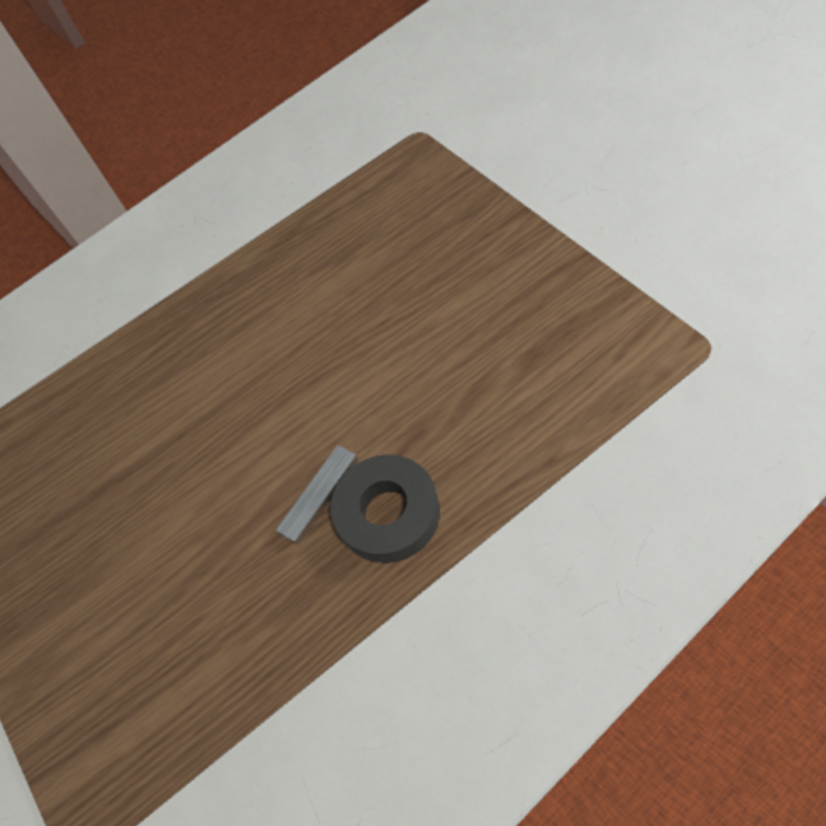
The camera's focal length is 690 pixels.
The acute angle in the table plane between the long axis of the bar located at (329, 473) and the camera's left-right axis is 57 deg.
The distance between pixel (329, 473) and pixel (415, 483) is 66 mm.
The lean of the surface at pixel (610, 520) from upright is 90 deg.
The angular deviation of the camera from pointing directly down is 33 deg.
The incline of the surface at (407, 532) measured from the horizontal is 1 deg.
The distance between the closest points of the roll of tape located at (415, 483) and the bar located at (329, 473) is 6 mm.
